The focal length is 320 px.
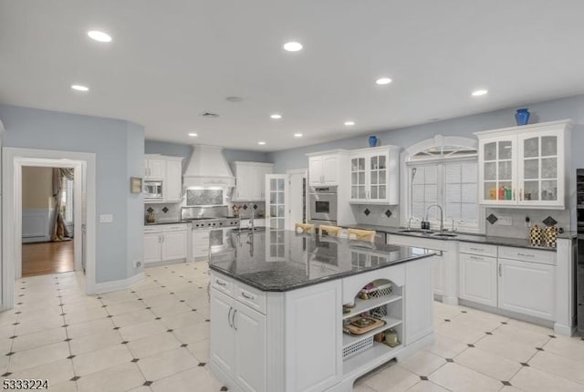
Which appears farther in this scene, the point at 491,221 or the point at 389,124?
the point at 389,124

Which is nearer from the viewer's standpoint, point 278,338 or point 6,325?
point 278,338

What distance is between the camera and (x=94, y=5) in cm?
202

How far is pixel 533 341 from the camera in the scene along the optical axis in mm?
3318

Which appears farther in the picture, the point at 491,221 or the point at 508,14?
the point at 491,221

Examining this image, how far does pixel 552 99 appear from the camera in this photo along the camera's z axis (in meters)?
4.05

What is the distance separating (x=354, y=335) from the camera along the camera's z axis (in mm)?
2709

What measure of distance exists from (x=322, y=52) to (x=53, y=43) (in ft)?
6.97

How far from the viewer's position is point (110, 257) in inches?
199

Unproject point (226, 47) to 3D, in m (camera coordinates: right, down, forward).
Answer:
(-0.53, -1.20, 2.61)

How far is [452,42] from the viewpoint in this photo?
8.25ft

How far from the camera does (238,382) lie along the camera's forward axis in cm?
235

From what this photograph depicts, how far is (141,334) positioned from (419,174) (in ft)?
15.6

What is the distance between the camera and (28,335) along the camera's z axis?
345 centimetres

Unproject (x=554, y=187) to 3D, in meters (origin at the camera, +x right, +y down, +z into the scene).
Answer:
(3.12, -0.10, 3.85)

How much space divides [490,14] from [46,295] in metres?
6.22

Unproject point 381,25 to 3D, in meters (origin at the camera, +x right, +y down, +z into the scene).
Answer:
(0.63, -1.20, 2.28)

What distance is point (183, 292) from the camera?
196 inches

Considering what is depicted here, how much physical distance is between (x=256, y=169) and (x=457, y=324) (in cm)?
604

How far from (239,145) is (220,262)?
5268 mm

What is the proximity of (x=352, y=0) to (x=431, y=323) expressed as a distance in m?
2.97

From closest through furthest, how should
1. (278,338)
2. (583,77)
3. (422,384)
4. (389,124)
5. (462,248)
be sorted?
1. (278,338)
2. (422,384)
3. (583,77)
4. (462,248)
5. (389,124)

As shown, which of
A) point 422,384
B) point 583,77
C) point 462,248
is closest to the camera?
point 422,384
